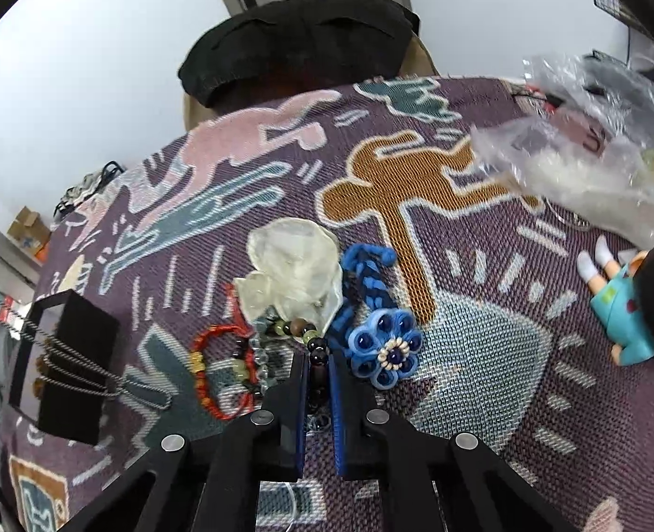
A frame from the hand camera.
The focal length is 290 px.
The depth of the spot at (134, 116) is 123.3 centimeters.
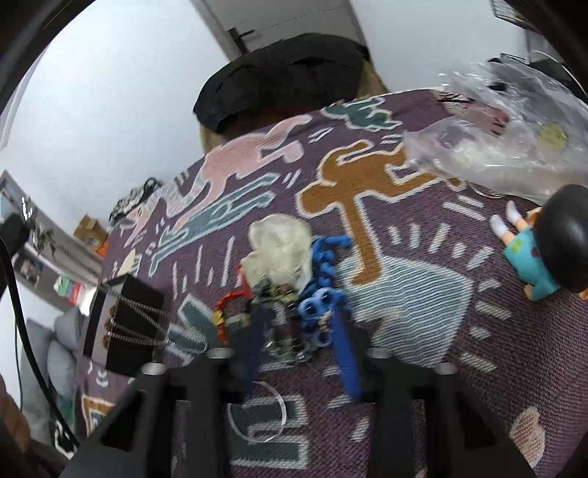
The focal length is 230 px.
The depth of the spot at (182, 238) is 29.7 centimeters.
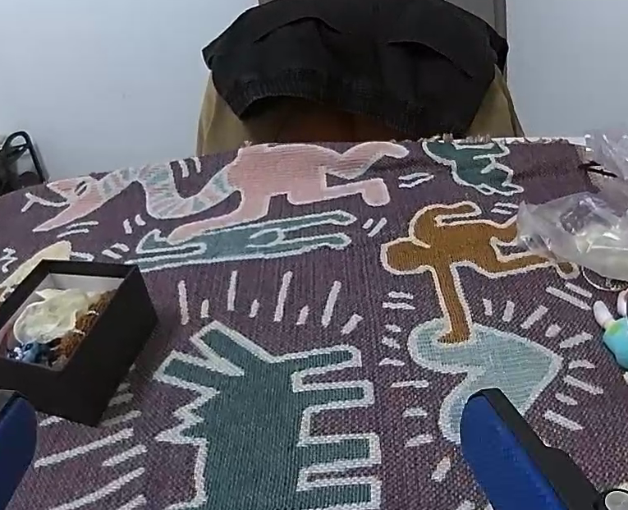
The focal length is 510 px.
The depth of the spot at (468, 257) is 43.3 centimeters.
